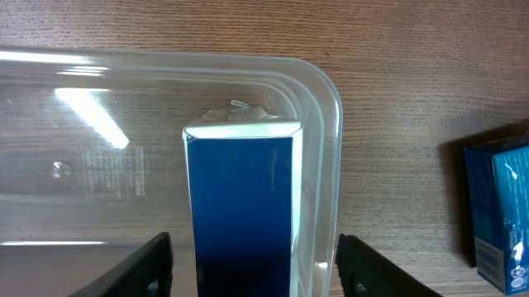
the move, not forward, that aims the claw at the container near (100,106)? A rough figure will do. Reply in plain English.
The planar move that aligns the end effector with the container near (100,106) is 11 cm to the left and 2 cm up.

Tell me whether the jaws would still fall short of the blue box near (497,160) once pushed 20 cm along their axis. (yes/no)
no

Give the horizontal offset in the image from the fingertips to the blue box near (497,160). A rough figure will do. Reply in plain English.
Compared with the fingertips, the blue box near (497,160) sits off to the side by 15 cm to the right.

From where this photo was taken, how far away is the container near (100,106)? A rough figure will do. Reply in plain English.
The distance from the camera to the container near (100,106) comes out to 18 cm.

